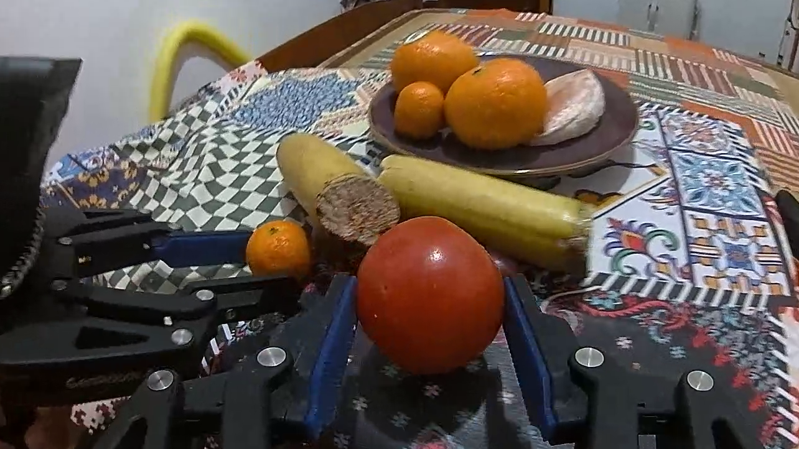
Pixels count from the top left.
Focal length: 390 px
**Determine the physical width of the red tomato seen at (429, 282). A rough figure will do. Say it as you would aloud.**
five centimetres

